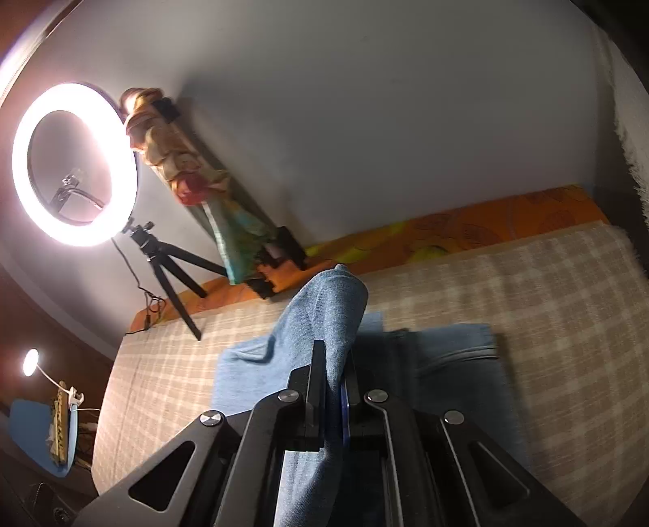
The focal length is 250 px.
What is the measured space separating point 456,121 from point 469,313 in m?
0.206

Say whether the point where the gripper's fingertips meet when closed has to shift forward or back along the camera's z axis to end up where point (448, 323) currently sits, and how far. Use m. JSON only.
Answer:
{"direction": "forward", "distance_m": 0.081}

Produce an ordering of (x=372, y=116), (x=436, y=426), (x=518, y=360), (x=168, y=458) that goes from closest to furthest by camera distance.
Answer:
1. (x=168, y=458)
2. (x=436, y=426)
3. (x=518, y=360)
4. (x=372, y=116)

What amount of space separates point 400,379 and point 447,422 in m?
0.116

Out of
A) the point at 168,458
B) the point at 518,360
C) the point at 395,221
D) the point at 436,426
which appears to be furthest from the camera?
the point at 395,221

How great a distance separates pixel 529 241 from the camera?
21.2 centimetres

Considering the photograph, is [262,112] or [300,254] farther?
[300,254]

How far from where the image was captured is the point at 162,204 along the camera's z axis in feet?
1.079

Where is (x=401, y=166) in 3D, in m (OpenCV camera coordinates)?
(0.089, -0.135, 0.267)

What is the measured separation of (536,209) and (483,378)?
240 mm

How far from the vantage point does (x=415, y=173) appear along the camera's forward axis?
0.271 m

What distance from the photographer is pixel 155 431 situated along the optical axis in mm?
286

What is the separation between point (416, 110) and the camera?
0.209 metres

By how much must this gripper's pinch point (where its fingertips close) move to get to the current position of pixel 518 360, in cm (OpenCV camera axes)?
(15.9, 3.1, 2.6)

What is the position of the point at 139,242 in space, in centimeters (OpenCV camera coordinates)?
(-27.8, -5.6, 29.4)

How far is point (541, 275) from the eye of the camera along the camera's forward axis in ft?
0.604

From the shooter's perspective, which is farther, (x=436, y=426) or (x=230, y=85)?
(x=230, y=85)

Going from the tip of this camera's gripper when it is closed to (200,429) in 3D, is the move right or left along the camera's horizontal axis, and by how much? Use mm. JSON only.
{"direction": "left", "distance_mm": 38}

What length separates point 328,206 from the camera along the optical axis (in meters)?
0.325

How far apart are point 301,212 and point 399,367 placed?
243 mm

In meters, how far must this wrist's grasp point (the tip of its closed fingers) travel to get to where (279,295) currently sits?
0.229

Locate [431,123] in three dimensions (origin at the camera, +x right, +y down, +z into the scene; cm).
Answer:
(11.4, -17.1, 21.7)

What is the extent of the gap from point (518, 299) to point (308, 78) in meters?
0.299

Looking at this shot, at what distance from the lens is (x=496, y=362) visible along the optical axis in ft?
0.509

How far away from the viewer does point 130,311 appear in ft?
2.179

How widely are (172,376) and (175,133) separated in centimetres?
37.4
